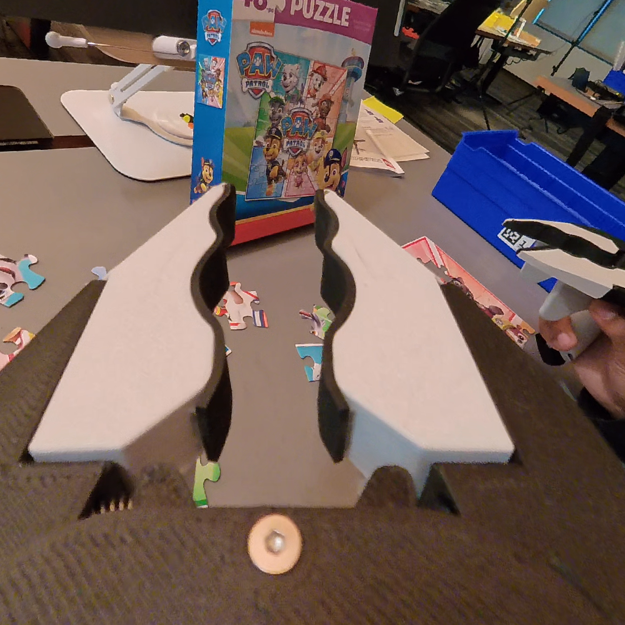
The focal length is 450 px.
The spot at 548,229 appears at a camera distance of 35.9 cm.
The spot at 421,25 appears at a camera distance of 271.0 cm.
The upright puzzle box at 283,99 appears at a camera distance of 35.0 cm.
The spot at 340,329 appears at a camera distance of 8.6 cm.
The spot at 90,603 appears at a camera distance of 5.0 cm.
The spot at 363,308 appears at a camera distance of 9.1 cm.
